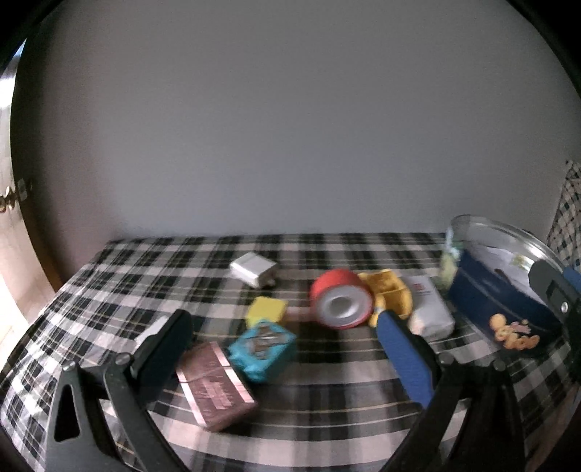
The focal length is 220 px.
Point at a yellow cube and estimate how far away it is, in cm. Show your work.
Location: (266, 309)
Opposite edges: (246, 313), (287, 306)
Span in the image = sqrt((287 - 246)^2 + (313 - 306)^2) = 42 px
Real span: about 3.7 cm
Distance from the camera = focal length * real span / span in the image = 220 * 3.7 / 42 = 19.4 cm
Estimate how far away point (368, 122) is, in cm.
28.6
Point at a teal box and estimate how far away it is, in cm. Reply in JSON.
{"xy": [262, 345], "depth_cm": 15.4}
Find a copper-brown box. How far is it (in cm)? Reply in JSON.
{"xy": [214, 387], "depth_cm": 13.3}
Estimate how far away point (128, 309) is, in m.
0.224
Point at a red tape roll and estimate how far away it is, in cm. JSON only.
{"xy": [341, 305], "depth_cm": 19.4}
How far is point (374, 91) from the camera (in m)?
0.258
